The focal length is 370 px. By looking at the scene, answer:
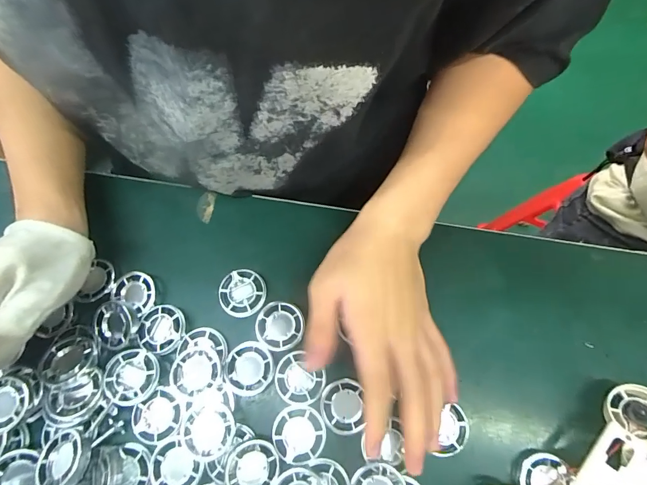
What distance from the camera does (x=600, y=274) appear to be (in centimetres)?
31.3

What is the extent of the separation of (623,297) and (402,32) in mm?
287

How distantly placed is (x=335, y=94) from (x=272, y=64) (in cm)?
4.1

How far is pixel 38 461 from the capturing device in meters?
0.26

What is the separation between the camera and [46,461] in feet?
0.84

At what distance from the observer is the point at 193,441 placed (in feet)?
0.86

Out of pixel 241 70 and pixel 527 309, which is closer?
pixel 241 70

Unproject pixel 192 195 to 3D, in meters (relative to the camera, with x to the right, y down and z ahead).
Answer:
(-0.123, -0.044, 0.343)

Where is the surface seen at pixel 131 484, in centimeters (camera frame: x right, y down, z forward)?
(-13.7, 17.3, 26.0)

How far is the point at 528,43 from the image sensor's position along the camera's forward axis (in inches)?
11.25

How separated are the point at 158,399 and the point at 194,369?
3.4cm

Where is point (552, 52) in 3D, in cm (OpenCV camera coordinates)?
(18.3, -15.2, 29.3)

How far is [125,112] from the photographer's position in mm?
274

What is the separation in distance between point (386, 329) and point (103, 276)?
0.24m

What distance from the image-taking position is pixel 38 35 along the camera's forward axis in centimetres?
20.7

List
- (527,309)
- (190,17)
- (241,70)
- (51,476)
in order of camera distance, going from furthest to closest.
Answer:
1. (527,309)
2. (51,476)
3. (241,70)
4. (190,17)

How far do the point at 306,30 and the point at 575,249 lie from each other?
286 mm

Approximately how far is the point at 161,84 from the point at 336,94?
4.39 inches

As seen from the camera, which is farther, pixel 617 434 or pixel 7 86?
pixel 7 86

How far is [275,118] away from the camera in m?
0.25

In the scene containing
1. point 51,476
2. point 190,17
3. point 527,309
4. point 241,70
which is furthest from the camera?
point 527,309

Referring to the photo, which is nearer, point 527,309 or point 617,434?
point 617,434

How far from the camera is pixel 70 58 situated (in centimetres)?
21.8
